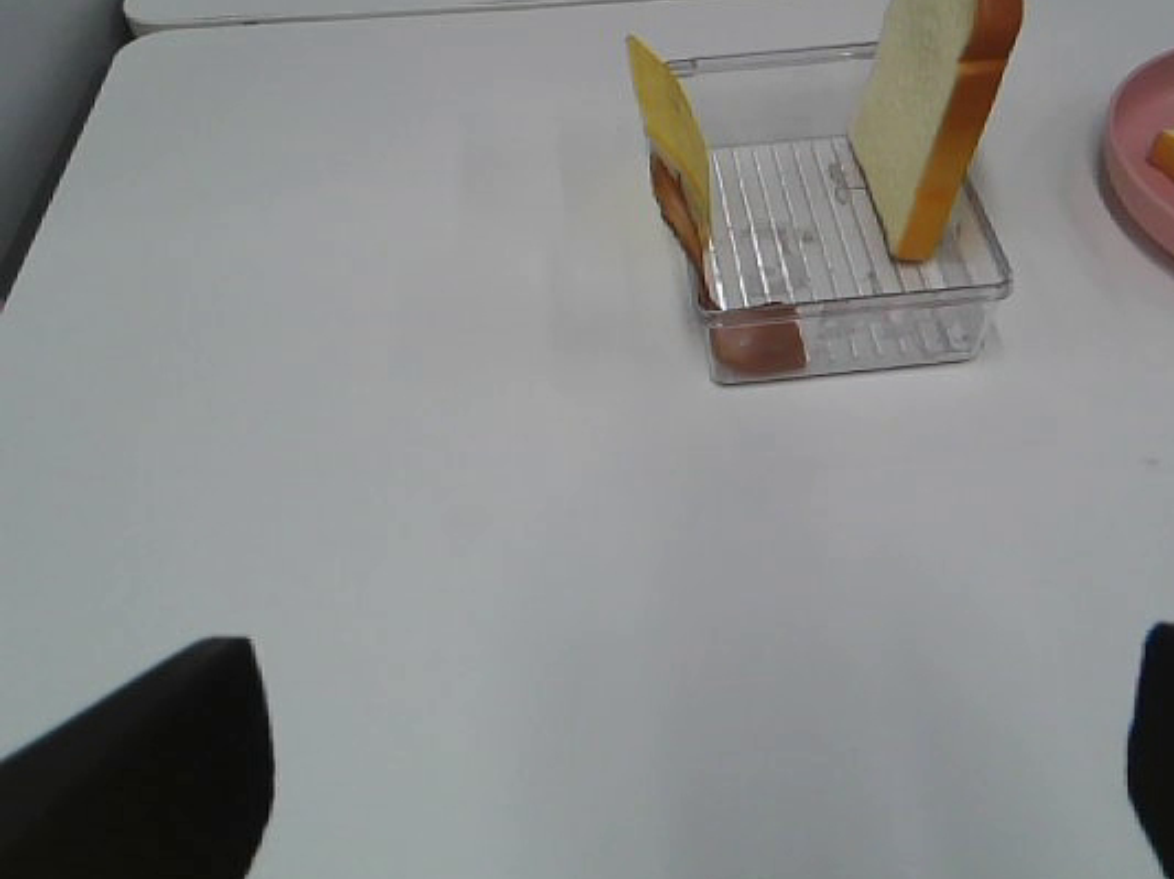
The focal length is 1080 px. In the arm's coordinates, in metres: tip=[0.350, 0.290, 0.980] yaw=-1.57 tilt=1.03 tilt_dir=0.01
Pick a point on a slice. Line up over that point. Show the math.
Slice: at (952, 23)
Spot straight below the gripper: below the picture
Offset right in the picture ≈ 0.110 m
Offset up in the picture ≈ 0.372 m
Picture right, in the arm's axes = (cos(yaw), sin(yaw)) = (cos(-1.57), sin(-1.57)) = (0.001, -1.000)
Picture up, in the arm's axes = (-sin(yaw), cos(yaw)) = (1.000, 0.001)
Move = offset right × picture right + offset up × picture up = 0.110 × (0.001, -1.000) + 0.372 × (1.000, 0.001) = (0.372, -0.110) m
Target = tip + move = (0.350, 0.290) + (0.372, -0.110) = (0.722, 0.180) m
Distance to move = √(0.372² + (-0.110)²) = 0.388 m
Already lined up (within 0.02 m)? 0.388 ≥ 0.02, so no
